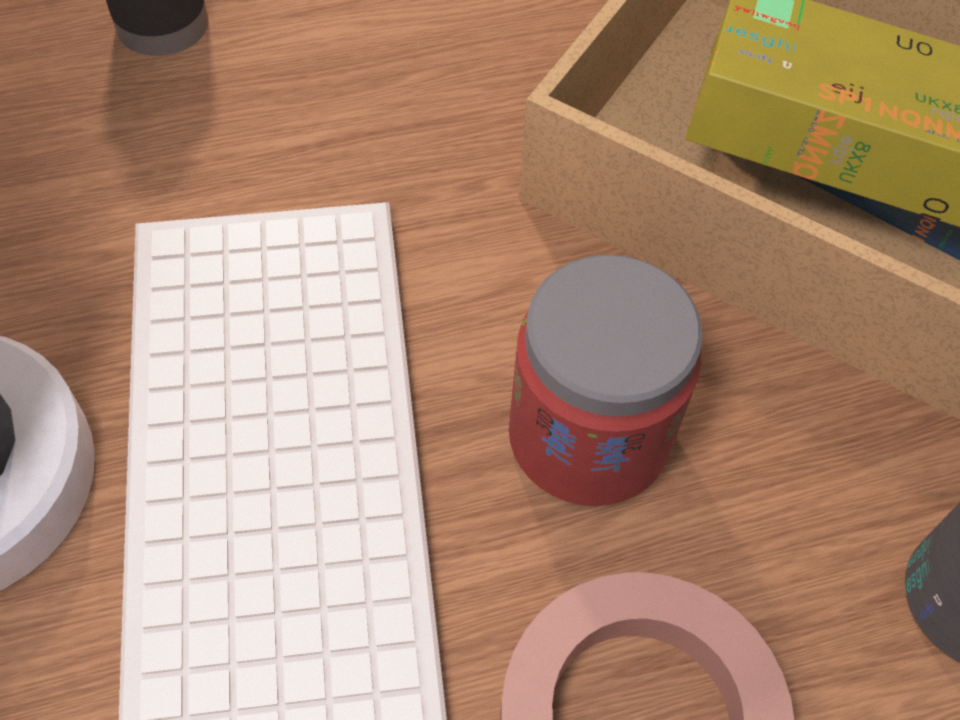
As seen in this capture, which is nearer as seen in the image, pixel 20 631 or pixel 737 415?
pixel 20 631

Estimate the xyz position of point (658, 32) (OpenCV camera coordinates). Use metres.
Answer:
(0.105, -0.193, 0.668)

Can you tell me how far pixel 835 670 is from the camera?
18.95 inches

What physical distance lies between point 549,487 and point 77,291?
0.852 ft

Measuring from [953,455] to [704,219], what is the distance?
0.533 feet

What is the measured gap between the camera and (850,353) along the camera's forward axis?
1.817 feet

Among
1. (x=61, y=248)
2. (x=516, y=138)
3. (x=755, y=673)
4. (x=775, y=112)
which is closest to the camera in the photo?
(x=755, y=673)

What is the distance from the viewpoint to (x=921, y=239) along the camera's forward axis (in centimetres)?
59.6

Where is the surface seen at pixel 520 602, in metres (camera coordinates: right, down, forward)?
(0.018, 0.106, 0.493)

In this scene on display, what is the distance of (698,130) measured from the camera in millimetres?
540

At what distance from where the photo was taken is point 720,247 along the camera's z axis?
548mm

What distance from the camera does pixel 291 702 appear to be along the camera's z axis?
17.83 inches

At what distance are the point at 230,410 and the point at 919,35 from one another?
0.385m

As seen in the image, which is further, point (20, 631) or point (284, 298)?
point (284, 298)

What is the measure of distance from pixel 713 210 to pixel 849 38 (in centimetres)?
11.4

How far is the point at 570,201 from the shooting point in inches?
23.09

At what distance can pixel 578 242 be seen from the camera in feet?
1.953

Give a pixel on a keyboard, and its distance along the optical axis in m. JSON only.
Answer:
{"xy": [274, 477], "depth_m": 0.506}
